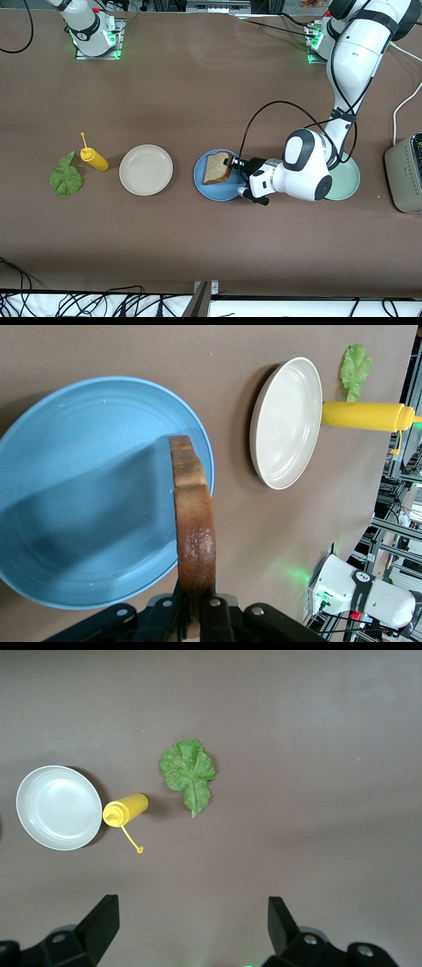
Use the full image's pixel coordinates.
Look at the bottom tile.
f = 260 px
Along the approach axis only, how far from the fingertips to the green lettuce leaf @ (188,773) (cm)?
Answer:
42.2 centimeters
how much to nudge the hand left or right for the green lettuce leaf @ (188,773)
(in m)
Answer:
0.039 meters left
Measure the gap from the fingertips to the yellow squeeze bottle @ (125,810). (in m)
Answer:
0.347 meters
